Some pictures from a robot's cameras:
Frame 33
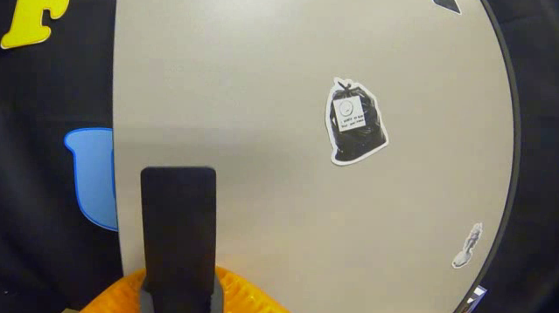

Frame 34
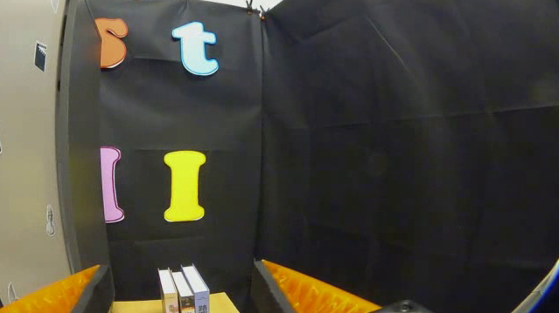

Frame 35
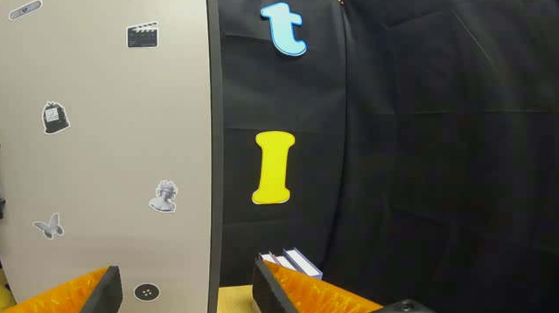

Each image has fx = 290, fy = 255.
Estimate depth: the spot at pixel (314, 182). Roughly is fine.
Approx. 1110 millimetres.
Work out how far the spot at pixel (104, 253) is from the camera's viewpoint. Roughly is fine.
Approx. 301 millimetres.
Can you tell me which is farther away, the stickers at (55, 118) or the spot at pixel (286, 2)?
The spot at pixel (286, 2).
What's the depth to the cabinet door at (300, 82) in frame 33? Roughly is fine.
Approx. 160 millimetres.
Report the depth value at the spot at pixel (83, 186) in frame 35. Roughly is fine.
Approx. 286 millimetres.
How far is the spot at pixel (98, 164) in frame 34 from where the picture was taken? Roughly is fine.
Approx. 570 millimetres.
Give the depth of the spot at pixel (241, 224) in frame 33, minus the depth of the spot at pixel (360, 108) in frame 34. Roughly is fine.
-610 millimetres.
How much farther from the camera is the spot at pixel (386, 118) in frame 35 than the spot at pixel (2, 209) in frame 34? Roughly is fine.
821 millimetres.
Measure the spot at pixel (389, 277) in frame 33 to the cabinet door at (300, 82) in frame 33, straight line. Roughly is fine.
Approx. 170 millimetres.
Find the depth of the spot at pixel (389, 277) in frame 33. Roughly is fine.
Approx. 185 millimetres.
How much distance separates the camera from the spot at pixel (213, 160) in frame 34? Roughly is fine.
Approx. 1037 millimetres.
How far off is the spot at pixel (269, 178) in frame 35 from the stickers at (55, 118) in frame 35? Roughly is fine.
Approx. 827 millimetres.
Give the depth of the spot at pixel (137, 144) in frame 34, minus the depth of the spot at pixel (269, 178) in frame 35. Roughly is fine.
-156 millimetres.
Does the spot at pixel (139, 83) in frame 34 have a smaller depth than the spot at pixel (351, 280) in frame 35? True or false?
True.
